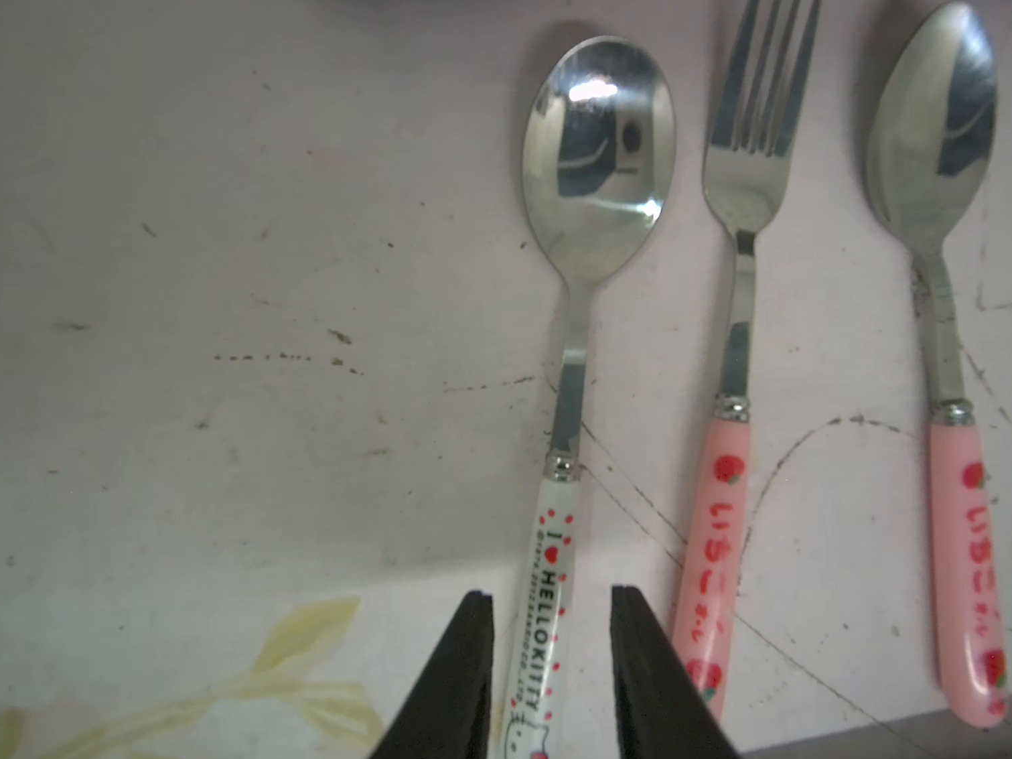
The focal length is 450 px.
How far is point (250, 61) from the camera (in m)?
0.107
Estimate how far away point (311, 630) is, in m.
0.115
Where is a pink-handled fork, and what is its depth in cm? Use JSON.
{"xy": [738, 316], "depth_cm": 11.8}
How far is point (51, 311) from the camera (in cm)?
10.6
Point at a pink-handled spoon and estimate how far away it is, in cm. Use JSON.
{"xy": [944, 343], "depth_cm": 12.2}
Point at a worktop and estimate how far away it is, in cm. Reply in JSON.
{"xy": [195, 316], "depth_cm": 10.9}
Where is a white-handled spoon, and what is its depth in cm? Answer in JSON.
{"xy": [565, 400], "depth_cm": 11.6}
